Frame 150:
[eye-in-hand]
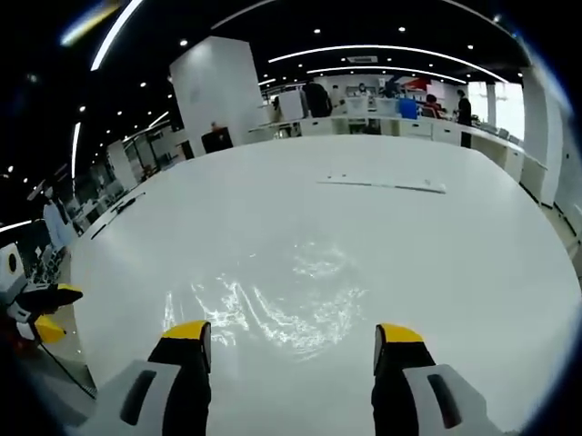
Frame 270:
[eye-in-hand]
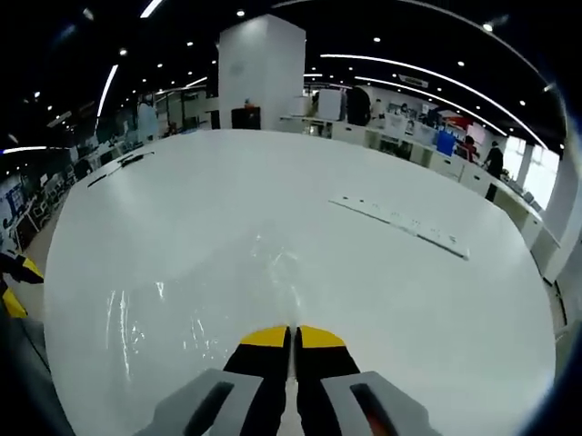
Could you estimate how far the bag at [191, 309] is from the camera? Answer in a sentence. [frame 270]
The bag at [191, 309] sits about 16.9 cm away.

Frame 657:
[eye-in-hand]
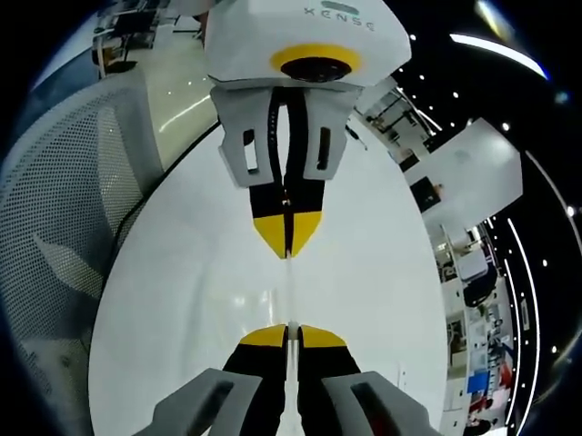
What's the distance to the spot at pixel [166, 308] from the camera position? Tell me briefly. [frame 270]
16.5 cm, roughly.

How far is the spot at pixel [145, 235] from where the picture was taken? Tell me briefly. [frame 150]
Close to 41.3 cm.

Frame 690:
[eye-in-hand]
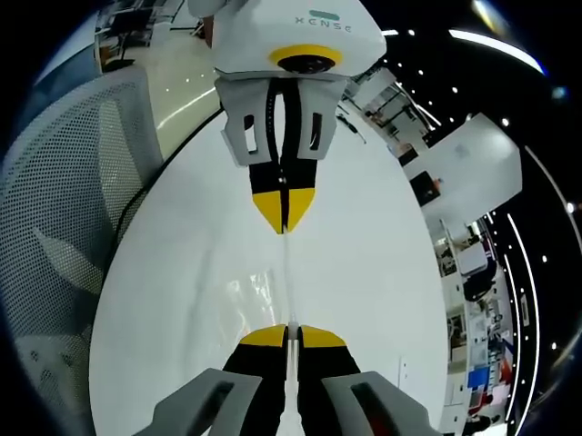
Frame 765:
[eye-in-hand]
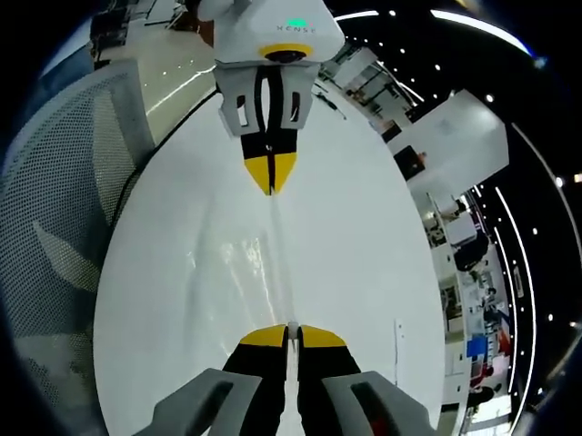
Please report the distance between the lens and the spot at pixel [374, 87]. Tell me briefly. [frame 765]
About 389.8 cm.

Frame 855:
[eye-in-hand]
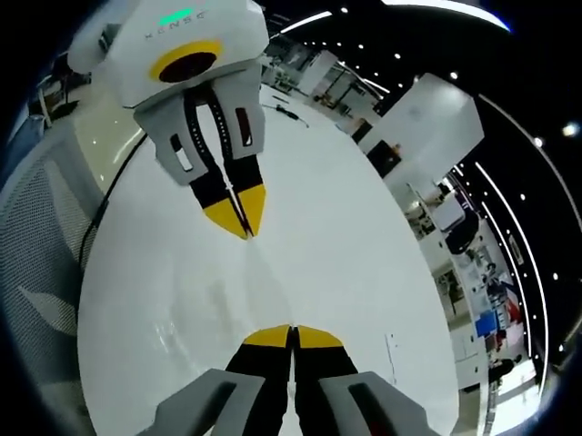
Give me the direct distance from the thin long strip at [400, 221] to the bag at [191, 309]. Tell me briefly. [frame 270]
Approximately 35.3 cm.

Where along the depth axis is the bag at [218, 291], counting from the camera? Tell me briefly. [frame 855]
About 25.0 cm from the camera.

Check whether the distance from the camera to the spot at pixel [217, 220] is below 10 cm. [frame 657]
No

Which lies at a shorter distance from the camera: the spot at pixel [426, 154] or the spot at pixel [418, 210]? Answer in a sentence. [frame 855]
The spot at pixel [426, 154] is the nearer one.

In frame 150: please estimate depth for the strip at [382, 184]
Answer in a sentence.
I'd estimate 37.6 cm.

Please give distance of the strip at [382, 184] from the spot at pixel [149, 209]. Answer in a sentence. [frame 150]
It comes to 77.5 cm.

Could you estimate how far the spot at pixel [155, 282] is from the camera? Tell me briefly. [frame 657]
Estimated at 17.2 cm.

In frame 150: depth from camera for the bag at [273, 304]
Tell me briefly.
Estimated at 20.3 cm.

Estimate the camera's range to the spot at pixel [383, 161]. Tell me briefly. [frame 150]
49.4 cm.

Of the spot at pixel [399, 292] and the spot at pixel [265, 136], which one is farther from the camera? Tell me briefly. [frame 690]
Looks like the spot at pixel [399, 292].

